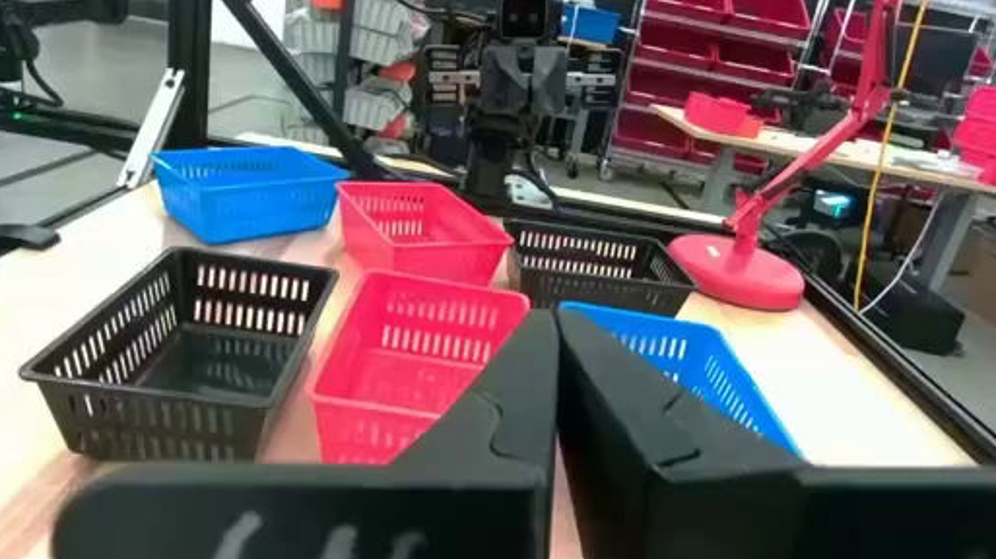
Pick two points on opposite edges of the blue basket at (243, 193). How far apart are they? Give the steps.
Real size ≈ 15.0 cm
Edges: (163, 198), (334, 190)
Size in the image = √((334 - 163)² + (198 - 190)²) = 171 px
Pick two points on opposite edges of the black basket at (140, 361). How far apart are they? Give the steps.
Real size ≈ 11.5 cm
Edges: (56, 340), (296, 376)
Size in the image = √((296 - 56)² + (376 - 340)²) = 243 px
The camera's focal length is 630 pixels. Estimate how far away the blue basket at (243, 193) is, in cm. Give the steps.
Depth = focal length · real size / size in the image = 630 · 15.0 / 171 = 55.3 cm
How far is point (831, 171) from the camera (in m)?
3.327
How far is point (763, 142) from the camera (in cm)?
236.9
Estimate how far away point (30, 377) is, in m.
0.270
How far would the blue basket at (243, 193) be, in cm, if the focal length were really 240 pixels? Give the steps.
Depth = focal length · real size / size in the image = 240 · 15.0 / 171 = 21.1 cm
